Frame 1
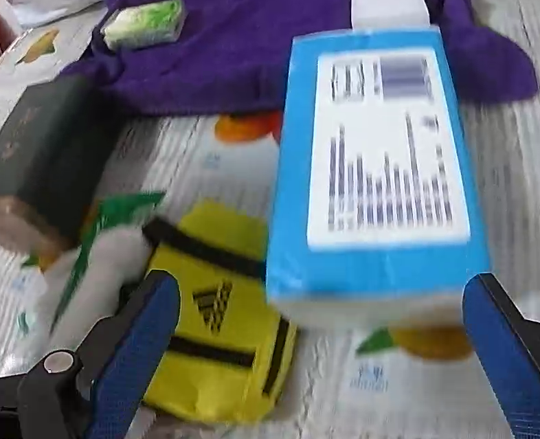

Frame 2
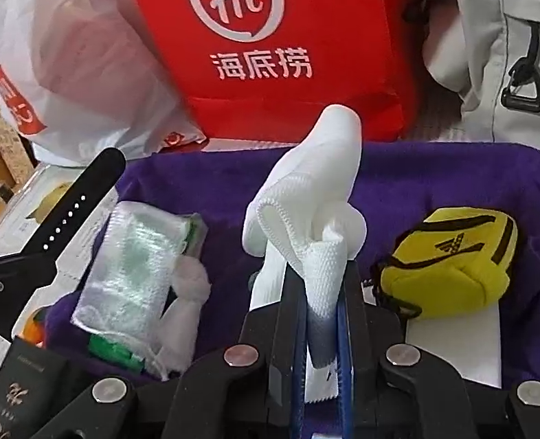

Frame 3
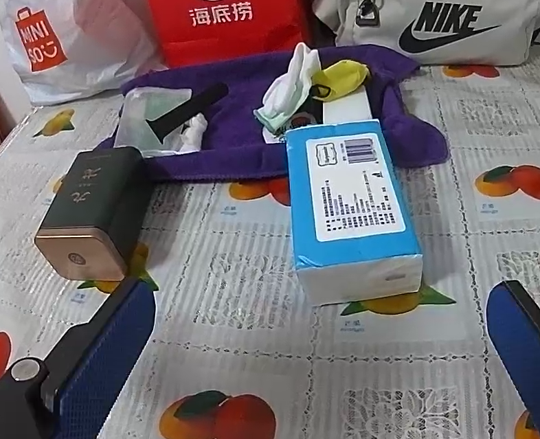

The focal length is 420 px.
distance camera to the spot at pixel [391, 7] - 49.3 centimeters
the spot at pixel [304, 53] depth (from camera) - 42.8 centimeters
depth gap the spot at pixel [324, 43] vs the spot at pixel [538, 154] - 24.2 centimeters
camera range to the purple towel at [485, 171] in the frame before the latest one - 27.4 centimeters
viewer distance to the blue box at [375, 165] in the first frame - 17.4 centimeters
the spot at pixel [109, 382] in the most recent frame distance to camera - 9.2 centimeters
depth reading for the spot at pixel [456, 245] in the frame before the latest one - 21.8 centimeters
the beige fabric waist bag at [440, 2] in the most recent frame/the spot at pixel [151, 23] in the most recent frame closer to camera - the beige fabric waist bag at [440, 2] in the most recent frame
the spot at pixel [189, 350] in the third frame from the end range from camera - 18.7 centimeters
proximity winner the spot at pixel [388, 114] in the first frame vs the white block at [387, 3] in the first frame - the spot at pixel [388, 114] in the first frame
